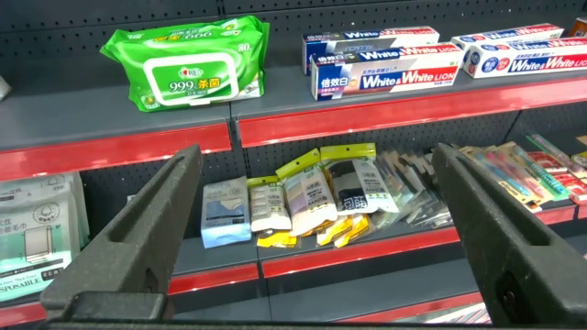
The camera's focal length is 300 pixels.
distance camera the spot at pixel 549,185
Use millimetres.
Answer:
The spot at pixel 549,185 sits about 799 mm away.
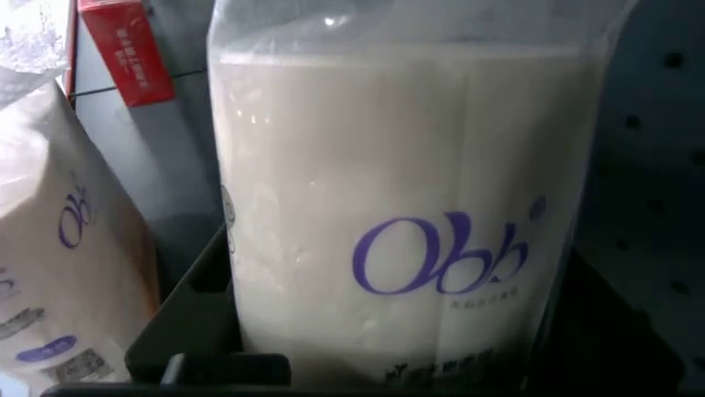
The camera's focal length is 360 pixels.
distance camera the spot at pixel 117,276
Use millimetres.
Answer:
The spot at pixel 117,276 sits about 217 mm away.
